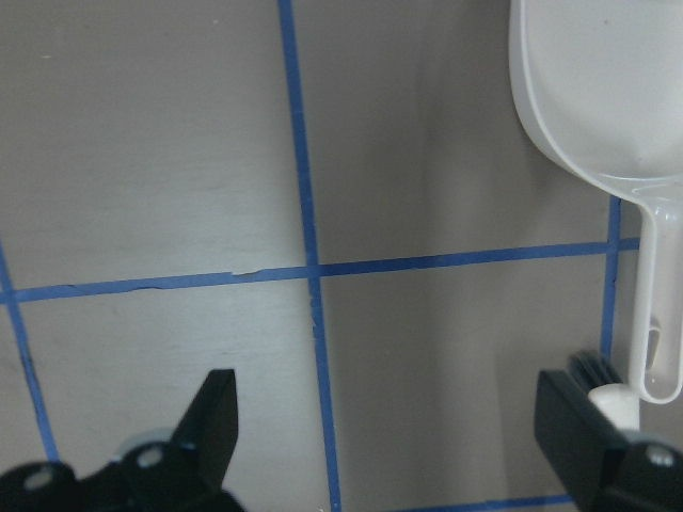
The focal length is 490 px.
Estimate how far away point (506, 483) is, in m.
0.432
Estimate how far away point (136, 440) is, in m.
0.407
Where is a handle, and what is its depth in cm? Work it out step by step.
Location: (655, 372)
Endpoints: (656, 202), (656, 402)
Span in the image = 402 - 202 = 200 px
Real span ~ 15.4 cm
Distance = focal length * real span / span in the image = 490 * 15.4 / 200 = 37.7 cm
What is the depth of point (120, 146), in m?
0.359
